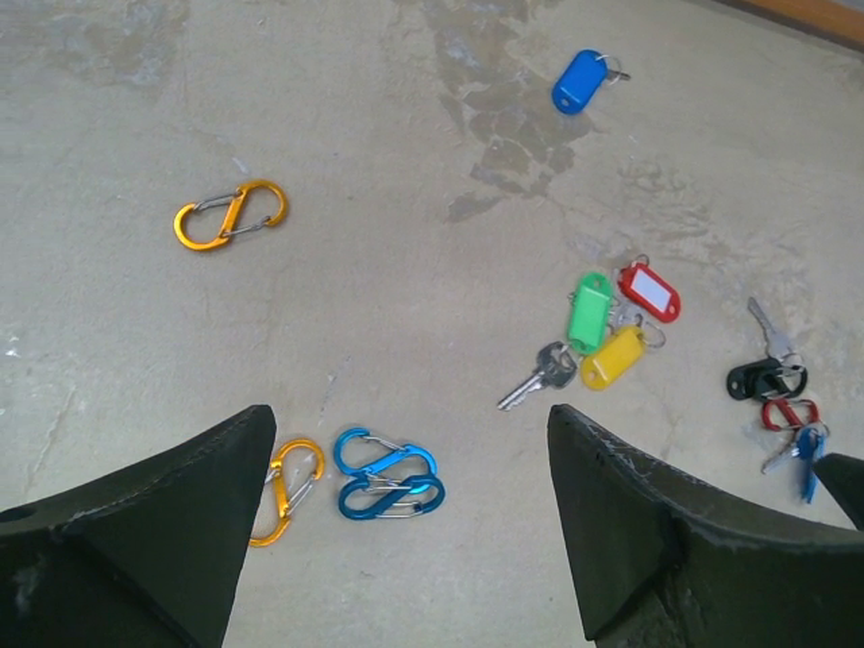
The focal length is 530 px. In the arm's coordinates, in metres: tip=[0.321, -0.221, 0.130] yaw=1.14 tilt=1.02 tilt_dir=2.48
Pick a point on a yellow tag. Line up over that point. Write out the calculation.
Yellow tag: pixel (623, 350)
Spot straight below the gripper: (339, 412)
Gap right in the image ≈ 0.161 m
Gap up in the image ≈ 0.035 m
Image right, in the arm's axes = (cos(yaw), sin(yaw)) = (cos(1.14), sin(1.14)) = (0.418, 0.909)
Image up, in the arm's axes = (-sin(yaw), cos(yaw)) = (-0.909, 0.418)
Move = gap right × image right + gap up × image up = 0.161 × (0.418, 0.909) + 0.035 × (-0.909, 0.418) = (0.035, 0.161) m
Goal = tip + move = (0.321, -0.221) + (0.035, 0.161) = (0.356, -0.060) m
Length of the move = √(0.035² + 0.161²) = 0.165 m
Lined up before the move (within 0.02 m)? 0.165 ≥ 0.02, so no
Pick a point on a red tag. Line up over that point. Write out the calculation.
Red tag: pixel (643, 286)
Spot straight below the gripper: (339, 412)
Gap right in the image ≈ 0.179 m
Gap up in the image ≈ 0.073 m
Image right, in the arm's axes = (cos(yaw), sin(yaw)) = (cos(1.14), sin(1.14)) = (0.418, 0.909)
Image up, in the arm's axes = (-sin(yaw), cos(yaw)) = (-0.909, 0.418)
Move = gap right × image right + gap up × image up = 0.179 × (0.418, 0.909) + 0.073 × (-0.909, 0.418) = (0.008, 0.193) m
Goal = tip + move = (0.321, -0.221) + (0.008, 0.193) = (0.329, -0.028) m
Length of the move = √(0.008² + 0.193²) = 0.193 m
Lined up before the move (within 0.02 m)? 0.193 ≥ 0.02, so no
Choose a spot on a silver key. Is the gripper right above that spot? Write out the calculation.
Silver key: pixel (556, 365)
Spot straight below the gripper: (339, 412)
Gap right in the image ≈ 0.119 m
Gap up in the image ≈ 0.025 m
Image right, in the arm's axes = (cos(yaw), sin(yaw)) = (cos(1.14), sin(1.14)) = (0.418, 0.909)
Image up, in the arm's axes = (-sin(yaw), cos(yaw)) = (-0.909, 0.418)
Move = gap right × image right + gap up × image up = 0.119 × (0.418, 0.909) + 0.025 × (-0.909, 0.418) = (0.027, 0.119) m
Goal = tip + move = (0.321, -0.221) + (0.027, 0.119) = (0.348, -0.102) m
Length of the move = √(0.027² + 0.119²) = 0.122 m
Lined up (within 0.02 m)? 0.122 ≥ 0.02, so no
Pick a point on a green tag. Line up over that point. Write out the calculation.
Green tag: pixel (591, 303)
Spot straight below the gripper: (339, 412)
Gap right in the image ≈ 0.141 m
Gap up in the image ≈ 0.062 m
Image right, in the arm's axes = (cos(yaw), sin(yaw)) = (cos(1.14), sin(1.14)) = (0.418, 0.909)
Image up, in the arm's axes = (-sin(yaw), cos(yaw)) = (-0.909, 0.418)
Move = gap right × image right + gap up × image up = 0.141 × (0.418, 0.909) + 0.062 × (-0.909, 0.418) = (0.003, 0.154) m
Goal = tip + move = (0.321, -0.221) + (0.003, 0.154) = (0.324, -0.067) m
Length of the move = √(0.003² + 0.154²) = 0.154 m
Lined up before the move (within 0.02 m)? 0.154 ≥ 0.02, so no
